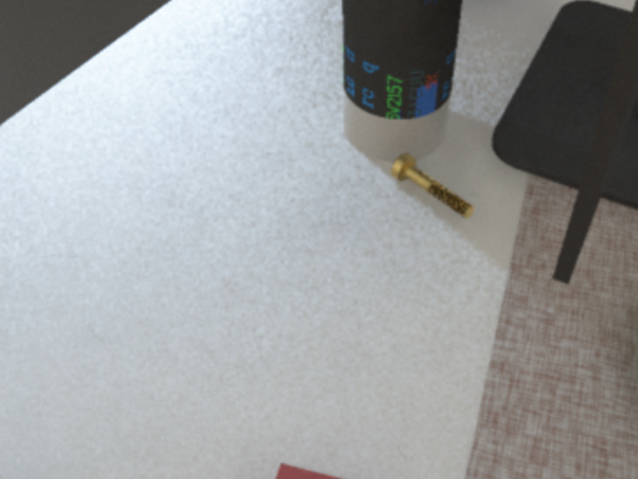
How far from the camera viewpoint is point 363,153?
1.855 ft

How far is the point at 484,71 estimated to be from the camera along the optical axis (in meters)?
0.622

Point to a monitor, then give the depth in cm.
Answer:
[586,35], 63.0 cm

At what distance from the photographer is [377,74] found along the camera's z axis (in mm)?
505

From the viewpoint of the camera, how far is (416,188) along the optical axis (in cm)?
54.3

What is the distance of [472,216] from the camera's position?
20.71 inches

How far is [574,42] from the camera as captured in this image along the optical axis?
62.4 cm

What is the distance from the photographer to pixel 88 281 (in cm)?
50.3

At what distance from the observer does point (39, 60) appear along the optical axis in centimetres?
190.6

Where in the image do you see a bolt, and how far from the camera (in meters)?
[411, 172], 0.535 meters
